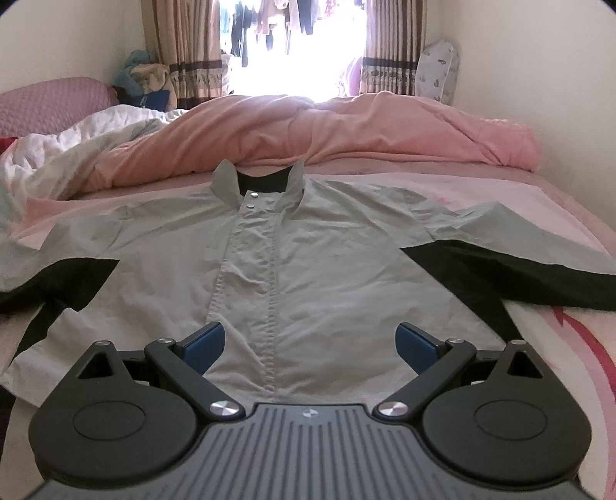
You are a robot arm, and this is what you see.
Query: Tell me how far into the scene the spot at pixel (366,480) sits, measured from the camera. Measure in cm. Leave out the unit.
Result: 3.7
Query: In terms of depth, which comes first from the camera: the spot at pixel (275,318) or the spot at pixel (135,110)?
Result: spot at pixel (275,318)
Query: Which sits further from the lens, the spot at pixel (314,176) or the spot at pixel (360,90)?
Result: spot at pixel (360,90)
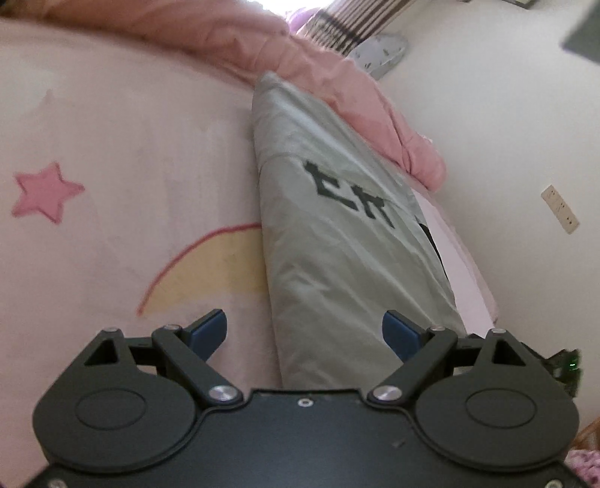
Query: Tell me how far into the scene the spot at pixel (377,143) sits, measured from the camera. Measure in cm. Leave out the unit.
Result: 73.9
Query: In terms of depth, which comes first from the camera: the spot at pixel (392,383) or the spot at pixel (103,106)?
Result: spot at pixel (392,383)
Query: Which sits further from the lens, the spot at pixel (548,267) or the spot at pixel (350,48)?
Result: spot at pixel (350,48)
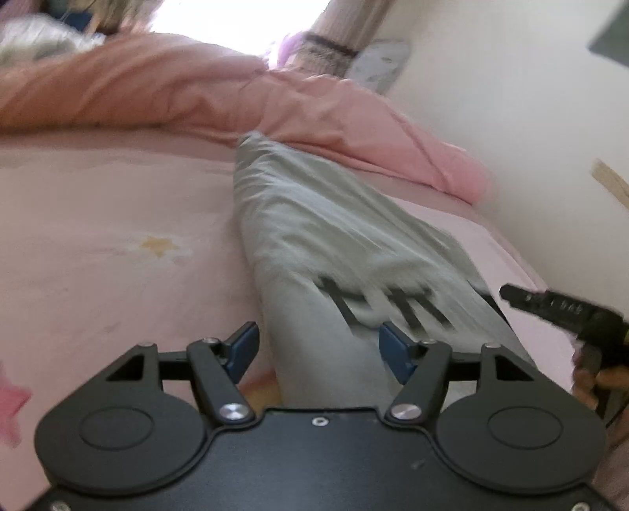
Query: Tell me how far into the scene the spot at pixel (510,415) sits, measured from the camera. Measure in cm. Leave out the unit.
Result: 5.1
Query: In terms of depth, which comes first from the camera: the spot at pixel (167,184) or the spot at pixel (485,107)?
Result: spot at pixel (167,184)
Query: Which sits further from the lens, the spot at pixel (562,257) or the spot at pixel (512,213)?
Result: spot at pixel (512,213)
